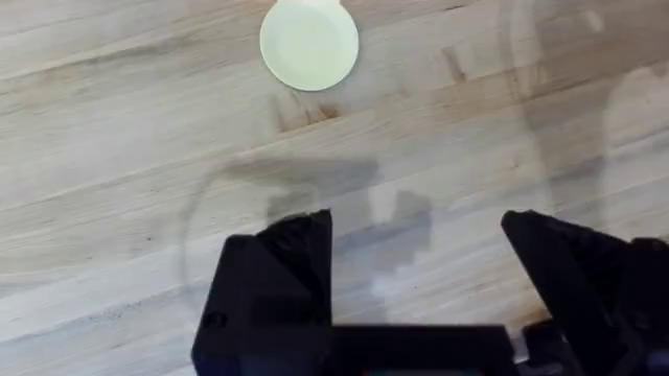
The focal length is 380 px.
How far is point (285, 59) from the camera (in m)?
0.443
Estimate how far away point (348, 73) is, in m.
0.455
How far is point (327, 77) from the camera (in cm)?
44.6
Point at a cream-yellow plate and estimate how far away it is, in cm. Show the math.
Position in the image: (309, 45)
Edge pixels: (260, 45), (358, 45)
Apparent span = 358 - 260 = 98 px
Physical span ≈ 11.3 cm
Depth = focal length × physical span / apparent span = 380 × 11.3 / 98 = 43.8 cm
